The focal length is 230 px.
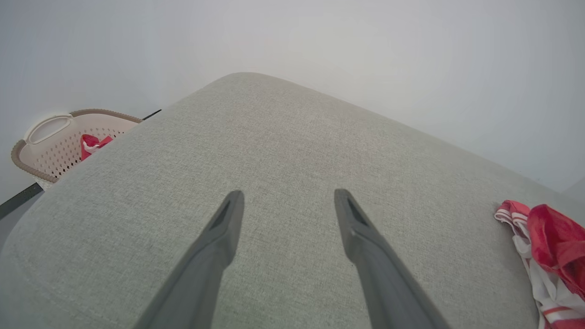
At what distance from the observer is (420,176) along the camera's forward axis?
28.8cm

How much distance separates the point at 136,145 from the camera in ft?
0.83

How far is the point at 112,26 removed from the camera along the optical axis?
53.9 centimetres

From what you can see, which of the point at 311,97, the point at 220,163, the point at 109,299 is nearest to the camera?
the point at 109,299

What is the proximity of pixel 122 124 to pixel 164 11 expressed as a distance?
13.04 inches

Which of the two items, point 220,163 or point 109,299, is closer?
point 109,299

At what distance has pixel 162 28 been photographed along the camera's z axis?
2.062ft

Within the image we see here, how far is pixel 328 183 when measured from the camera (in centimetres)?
25.5

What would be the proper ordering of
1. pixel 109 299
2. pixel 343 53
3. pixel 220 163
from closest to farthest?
pixel 109 299 < pixel 220 163 < pixel 343 53

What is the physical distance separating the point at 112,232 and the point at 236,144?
14.6 cm

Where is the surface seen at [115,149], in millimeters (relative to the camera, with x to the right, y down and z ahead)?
(-195, -17, 245)

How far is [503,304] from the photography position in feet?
0.66

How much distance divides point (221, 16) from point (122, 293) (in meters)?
0.64

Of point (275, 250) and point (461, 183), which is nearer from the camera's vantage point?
point (275, 250)

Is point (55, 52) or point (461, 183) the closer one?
point (461, 183)

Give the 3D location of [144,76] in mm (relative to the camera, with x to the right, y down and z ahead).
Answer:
(-467, -278, 700)

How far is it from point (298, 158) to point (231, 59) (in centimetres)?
50.0

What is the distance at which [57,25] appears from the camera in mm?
427

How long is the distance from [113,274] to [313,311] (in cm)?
15.3

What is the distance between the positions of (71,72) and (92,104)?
10.0cm

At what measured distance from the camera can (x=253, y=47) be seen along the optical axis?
0.61 metres

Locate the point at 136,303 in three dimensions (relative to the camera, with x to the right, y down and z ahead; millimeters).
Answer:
(-109, 98, 157)

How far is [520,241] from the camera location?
0.24 meters
